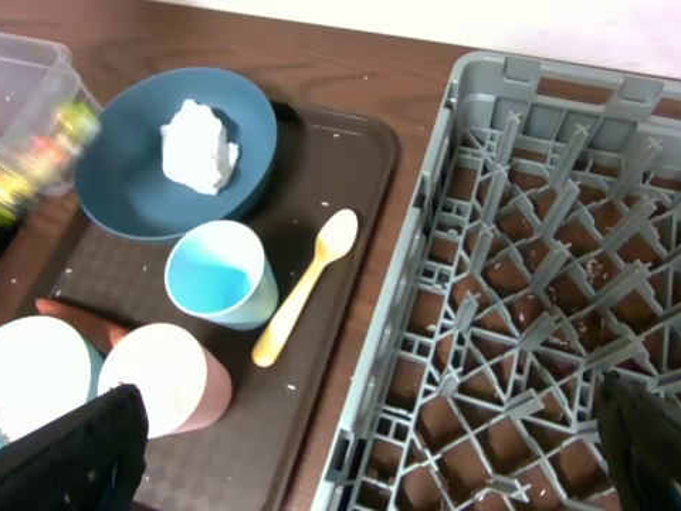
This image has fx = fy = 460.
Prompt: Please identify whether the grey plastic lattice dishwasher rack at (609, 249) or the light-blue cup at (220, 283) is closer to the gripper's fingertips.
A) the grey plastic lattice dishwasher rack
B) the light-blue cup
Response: B)

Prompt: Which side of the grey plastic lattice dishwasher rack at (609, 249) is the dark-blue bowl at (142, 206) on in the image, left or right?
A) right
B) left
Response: B)

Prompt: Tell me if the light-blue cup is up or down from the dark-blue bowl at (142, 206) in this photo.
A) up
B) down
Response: B)

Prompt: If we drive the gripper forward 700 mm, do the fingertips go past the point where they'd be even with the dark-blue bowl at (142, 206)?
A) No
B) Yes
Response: B)

